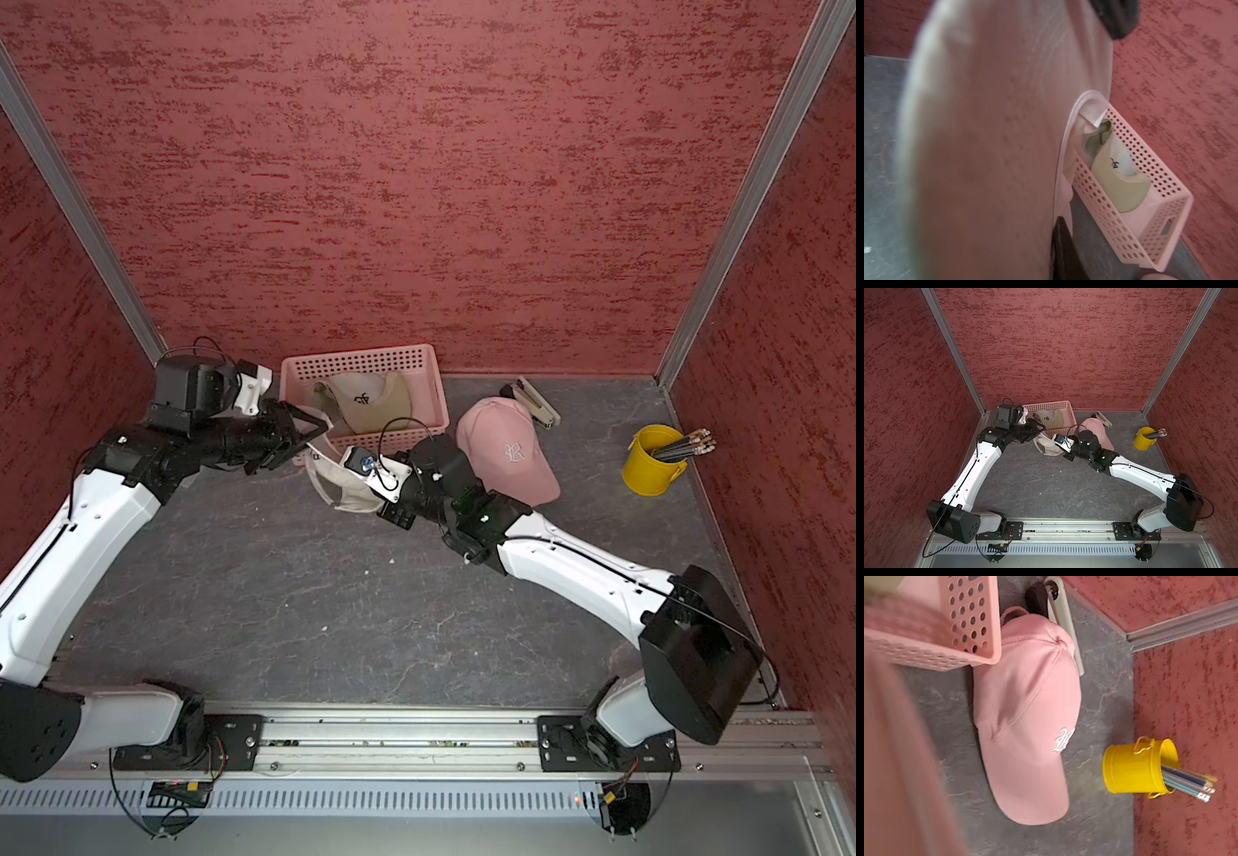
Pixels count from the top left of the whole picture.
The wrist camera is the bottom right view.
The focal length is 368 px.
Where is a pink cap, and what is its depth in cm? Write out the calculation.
Position in the image: (1026, 716)
Edge pixels: (975, 719), (1076, 719)
Span in pixels = 1076 - 975 = 101 px
Actual span: about 12.9 cm
Depth = focal length * actual span / span in pixels = 368 * 12.9 / 101 = 47.0 cm
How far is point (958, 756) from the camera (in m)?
0.45
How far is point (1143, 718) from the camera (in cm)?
86.7
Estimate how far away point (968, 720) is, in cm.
46.6
